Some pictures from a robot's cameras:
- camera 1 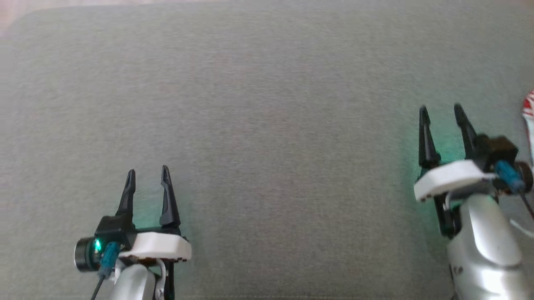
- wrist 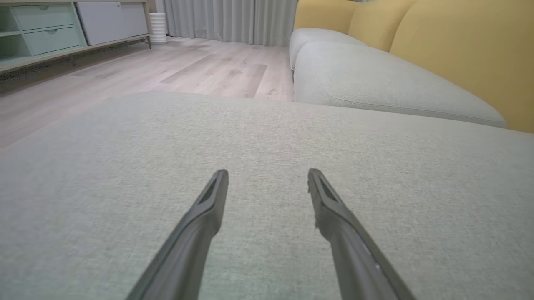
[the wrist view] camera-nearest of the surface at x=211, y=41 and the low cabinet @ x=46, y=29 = The low cabinet @ x=46, y=29.
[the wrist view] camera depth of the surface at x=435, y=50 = 921 millimetres.
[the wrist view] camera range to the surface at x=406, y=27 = 1171 millimetres.
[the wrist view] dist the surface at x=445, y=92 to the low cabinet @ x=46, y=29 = 2225 millimetres.
